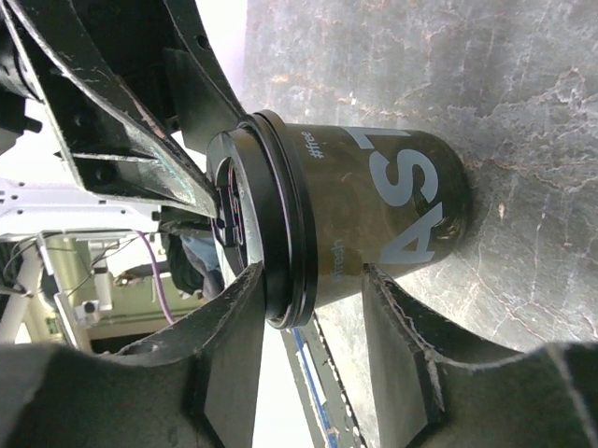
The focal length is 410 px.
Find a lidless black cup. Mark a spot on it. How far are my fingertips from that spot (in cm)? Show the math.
Where the fingertips would meet: at (316, 270), depth ≈ 15.0 cm
Lidless black cup: at (346, 196), depth ≈ 14.3 cm
Forward = object depth - fingertip depth = 14.3 - 15.0 = -0.7 cm
Right of the fingertips ≈ 1.1 cm
Down from the fingertips ≈ -2.7 cm
Distance = √(forward² + right² + down²) = √((-0.7)² + 1.1² + (-2.7)²) = 3.0 cm
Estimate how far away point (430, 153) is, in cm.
17.8
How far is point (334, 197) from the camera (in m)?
0.141
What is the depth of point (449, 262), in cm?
20.2
